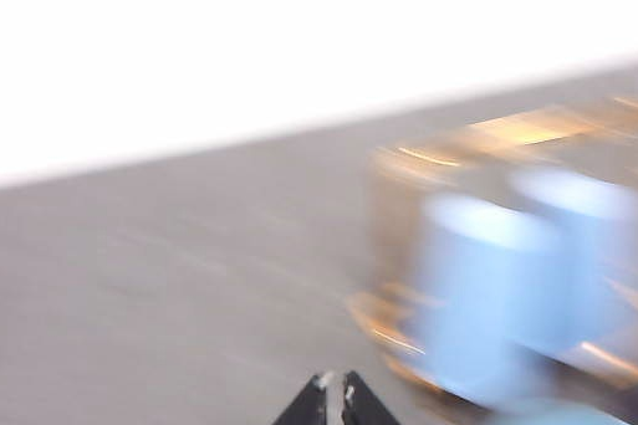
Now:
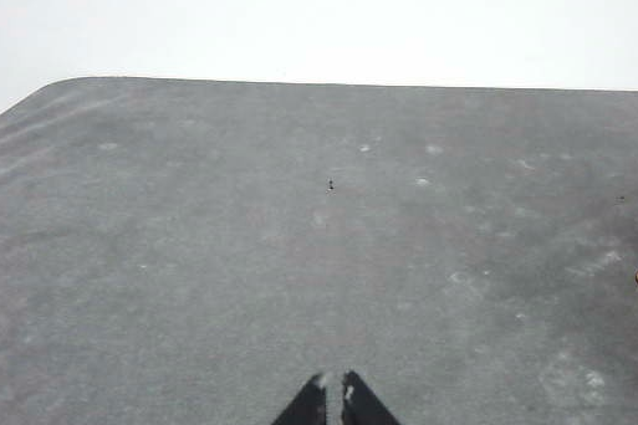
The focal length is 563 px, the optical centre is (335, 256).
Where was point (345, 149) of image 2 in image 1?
[128, 244]
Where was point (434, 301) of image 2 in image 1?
[224, 387]
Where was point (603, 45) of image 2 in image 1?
[327, 85]
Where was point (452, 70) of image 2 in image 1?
[209, 129]
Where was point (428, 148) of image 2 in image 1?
[201, 224]
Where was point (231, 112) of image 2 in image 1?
[9, 224]
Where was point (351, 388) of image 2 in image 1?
on the gripper
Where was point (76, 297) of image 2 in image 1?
out of view
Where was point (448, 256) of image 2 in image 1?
[230, 339]
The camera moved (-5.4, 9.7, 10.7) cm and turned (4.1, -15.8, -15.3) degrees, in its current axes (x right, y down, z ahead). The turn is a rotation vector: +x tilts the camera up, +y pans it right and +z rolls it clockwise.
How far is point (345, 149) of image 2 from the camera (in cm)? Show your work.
Match in image 1: (128, 244)
Lens distortion: small
Without the rotation = (128, 244) rotated by (-4.1, 15.8, 15.3) degrees = (295, 253)
Shift in y = 253 - 149 = 104 px
Pixels from centre = 253 - 256 = -3 px
Depth = (focal length * move down - pixels from centre * move ahead) / shift = (563 * 9.7 - (-3) * 10.7) / 104 = (5461.1 - (-32.1)) / 104 = 5493.2 / 104 = 52.8 cm
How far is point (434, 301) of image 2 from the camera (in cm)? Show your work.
Match in image 1: (224, 387)
Lens distortion: small
Without the rotation = (224, 387) rotated by (-4.1, 15.8, 15.3) degrees = (343, 413)
Shift in y = 413 - 301 = 112 px
Pixels from centre = 413 - 256 = 157 px
Depth = (focal length * move down - pixels from centre * move ahead) / shift = (563 * 9.7 - 157 * 10.7) / 112 = (5461.1 - 1679.9) / 112 = 3781.2 / 112 = 33.8 cm
